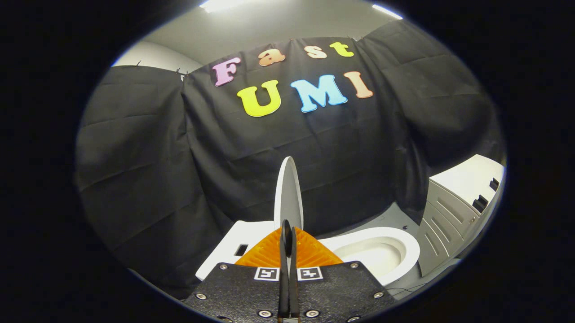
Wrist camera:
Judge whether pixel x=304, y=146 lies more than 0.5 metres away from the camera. Yes.
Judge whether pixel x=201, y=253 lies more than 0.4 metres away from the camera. Yes.
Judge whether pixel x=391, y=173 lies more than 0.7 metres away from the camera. Yes.
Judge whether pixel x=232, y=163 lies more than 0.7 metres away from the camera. Yes.
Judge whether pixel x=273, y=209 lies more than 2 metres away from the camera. No.
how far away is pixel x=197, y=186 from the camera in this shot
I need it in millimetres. 898 millimetres.
